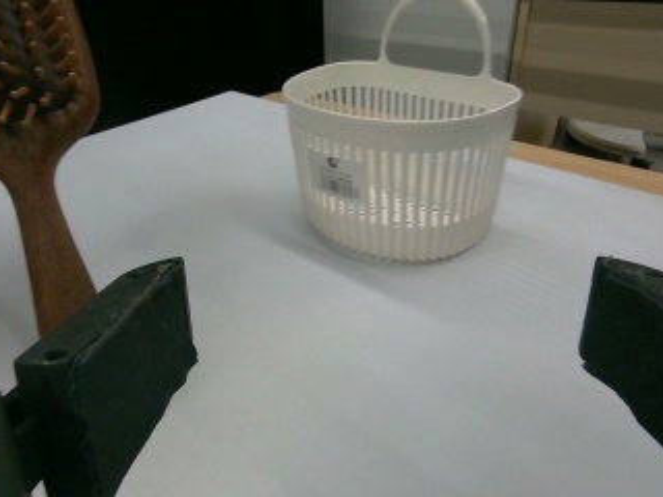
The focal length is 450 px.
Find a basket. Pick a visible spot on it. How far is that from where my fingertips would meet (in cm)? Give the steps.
Where the fingertips would meet: at (382, 274), depth ≈ 11.2 cm
Basket: at (400, 129), depth ≈ 24.5 cm
Forward = object depth - fingertip depth = 24.5 - 11.2 = 13.3 cm
Right of the fingertips ≈ 2.0 cm
Down from the fingertips ≈ -7.1 cm
Total distance = √(forward² + right² + down²) = √(13.3² + 2.0² + (-7.1)²) = 15.2 cm
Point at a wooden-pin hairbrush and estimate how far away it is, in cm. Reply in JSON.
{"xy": [5, 100], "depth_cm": 18.4}
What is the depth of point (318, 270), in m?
0.302
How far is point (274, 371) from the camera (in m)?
0.233
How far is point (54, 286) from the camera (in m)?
0.203
